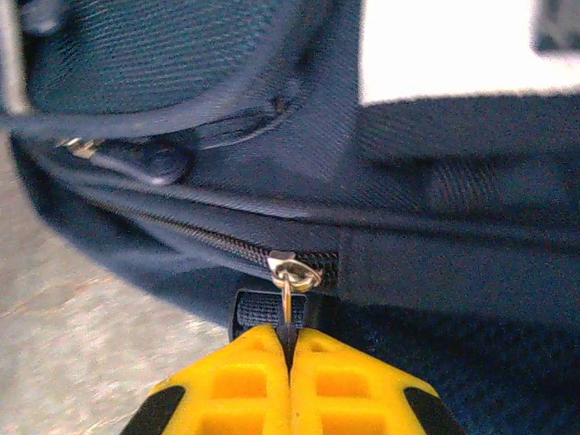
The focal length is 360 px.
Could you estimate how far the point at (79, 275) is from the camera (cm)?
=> 21.9 centimetres
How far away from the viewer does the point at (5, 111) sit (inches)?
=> 4.4 inches
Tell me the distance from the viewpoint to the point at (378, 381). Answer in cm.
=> 6.6 centimetres
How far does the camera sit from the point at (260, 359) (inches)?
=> 2.9 inches
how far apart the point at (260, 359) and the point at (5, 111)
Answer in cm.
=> 11.2 centimetres
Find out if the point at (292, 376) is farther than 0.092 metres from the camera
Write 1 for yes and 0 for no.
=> 0
